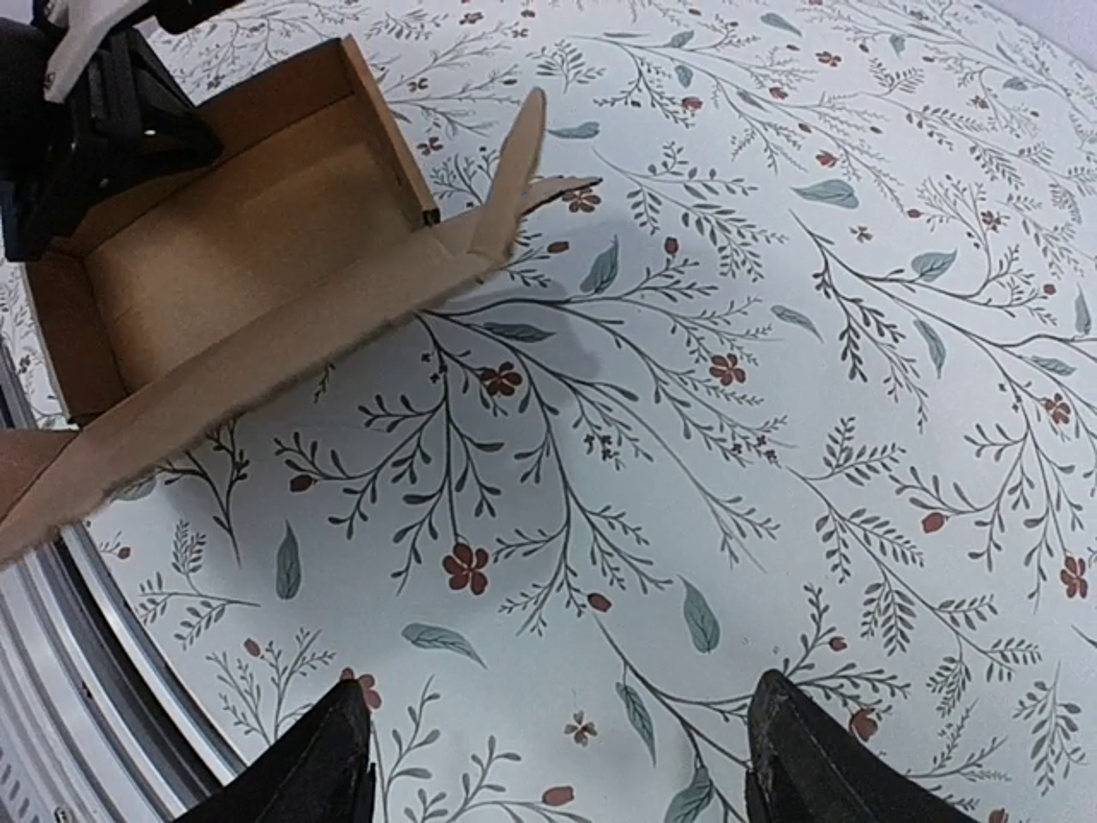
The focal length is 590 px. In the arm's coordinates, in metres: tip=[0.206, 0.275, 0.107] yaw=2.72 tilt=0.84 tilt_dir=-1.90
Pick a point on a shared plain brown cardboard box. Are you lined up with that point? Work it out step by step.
Shared plain brown cardboard box: at (208, 287)
Going straight down, the gripper lands at: (589, 677)
Offset right in the picture: about -0.166 m
Offset up in the picture: about 0.157 m
Picture right, in the arm's axes = (cos(yaw), sin(yaw)) = (cos(2.72), sin(2.72)) = (-0.912, 0.409)
Picture up, in the arm's axes = (-sin(yaw), cos(yaw)) = (-0.409, -0.912)
Move = offset right * picture right + offset up * picture up = -0.166 * (-0.912, 0.409) + 0.157 * (-0.409, -0.912) = (0.087, -0.211) m
Goal = tip + move = (0.206, 0.275) + (0.087, -0.211) = (0.293, 0.064) m
Length of the move = sqrt(0.087^2 + (-0.211)^2) = 0.228 m
Lined up (within 0.02 m)? 0.228 >= 0.02, so no
